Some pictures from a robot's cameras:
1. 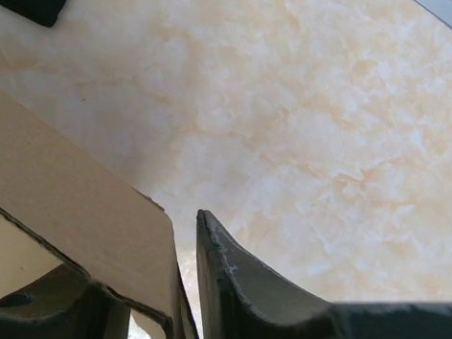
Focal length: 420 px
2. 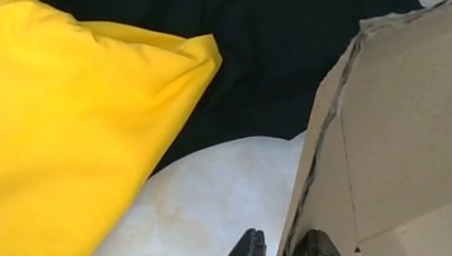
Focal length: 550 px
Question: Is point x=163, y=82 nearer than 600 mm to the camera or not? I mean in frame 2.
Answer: yes

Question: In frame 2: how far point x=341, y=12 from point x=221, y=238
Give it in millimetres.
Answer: I'd say 167 mm.

